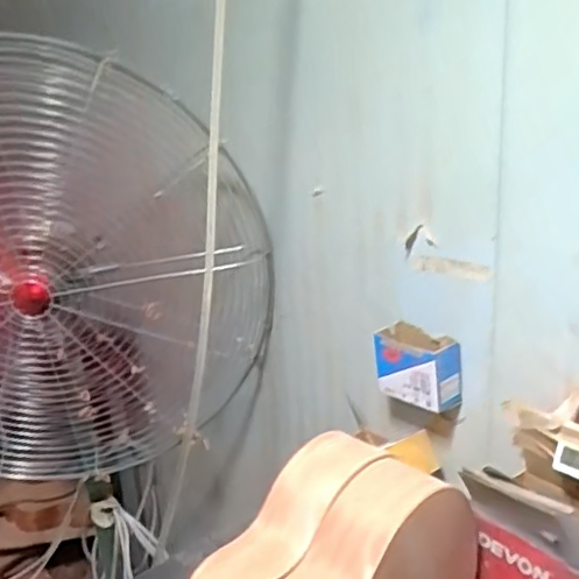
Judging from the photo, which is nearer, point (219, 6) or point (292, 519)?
point (292, 519)

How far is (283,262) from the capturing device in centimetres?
112.2

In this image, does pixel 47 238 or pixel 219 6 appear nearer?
pixel 219 6

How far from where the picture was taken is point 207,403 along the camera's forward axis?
127.8 centimetres

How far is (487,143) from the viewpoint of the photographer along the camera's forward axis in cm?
78.9

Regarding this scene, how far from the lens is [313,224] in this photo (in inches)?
41.41

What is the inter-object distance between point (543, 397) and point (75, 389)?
774mm

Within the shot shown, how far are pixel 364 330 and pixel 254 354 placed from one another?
0.21 meters

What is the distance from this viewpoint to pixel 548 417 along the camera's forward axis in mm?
749

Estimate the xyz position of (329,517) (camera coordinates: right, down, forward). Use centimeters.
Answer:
(3.9, 22.7, 67.4)

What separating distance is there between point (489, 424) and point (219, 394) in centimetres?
55.3

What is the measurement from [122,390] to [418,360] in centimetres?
56.1

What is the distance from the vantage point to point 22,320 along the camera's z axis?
1.08 meters

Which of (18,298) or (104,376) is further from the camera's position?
(104,376)

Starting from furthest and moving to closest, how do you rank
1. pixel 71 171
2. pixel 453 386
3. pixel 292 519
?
1. pixel 71 171
2. pixel 453 386
3. pixel 292 519

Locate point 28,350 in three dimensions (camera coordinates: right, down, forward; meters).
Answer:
(-0.424, 0.099, 1.130)

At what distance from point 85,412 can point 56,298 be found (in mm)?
255

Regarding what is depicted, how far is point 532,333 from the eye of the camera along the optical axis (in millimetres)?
781

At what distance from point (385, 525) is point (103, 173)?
2.097 ft

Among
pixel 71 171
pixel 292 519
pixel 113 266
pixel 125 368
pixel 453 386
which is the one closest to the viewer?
pixel 292 519

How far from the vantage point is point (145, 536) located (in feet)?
4.56

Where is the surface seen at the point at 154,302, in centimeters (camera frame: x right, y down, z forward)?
(-22.2, 2.1, 113.8)

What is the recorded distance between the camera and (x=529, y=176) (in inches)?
29.44
